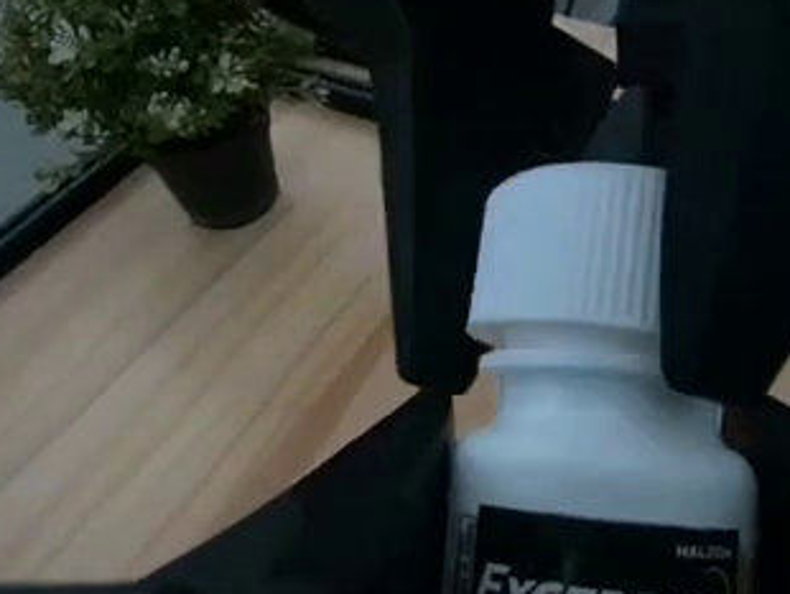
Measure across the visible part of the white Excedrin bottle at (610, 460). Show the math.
Physical size: about 3.1 cm
Edge pixels: (455, 445), (752, 475)
Apparent size = sqrt((752 - 455)^2 + (475 - 445)^2) = 299 px
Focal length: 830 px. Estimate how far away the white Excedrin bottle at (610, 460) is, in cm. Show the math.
Depth = focal length * physical size / apparent size = 830 * 3.1 / 299 = 8.6 cm
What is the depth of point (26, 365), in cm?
48.9
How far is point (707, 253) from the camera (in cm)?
8.0
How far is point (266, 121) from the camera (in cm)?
52.0
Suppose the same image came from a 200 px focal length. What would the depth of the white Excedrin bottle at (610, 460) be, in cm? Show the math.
Depth = focal length * physical size / apparent size = 200 * 3.1 / 299 = 2.1 cm
